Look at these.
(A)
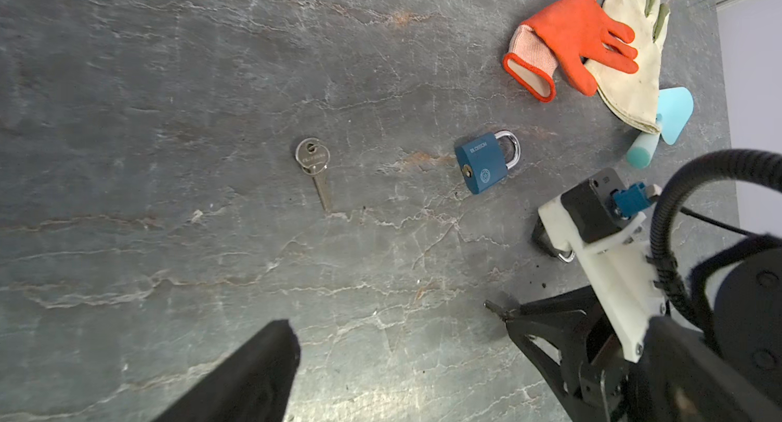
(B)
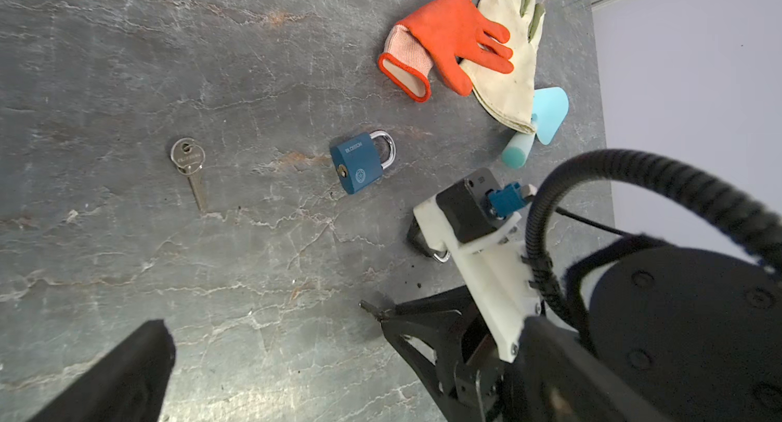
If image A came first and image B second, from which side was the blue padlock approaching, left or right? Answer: Right
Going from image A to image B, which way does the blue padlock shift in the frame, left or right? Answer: Left
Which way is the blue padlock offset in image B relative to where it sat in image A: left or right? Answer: Left
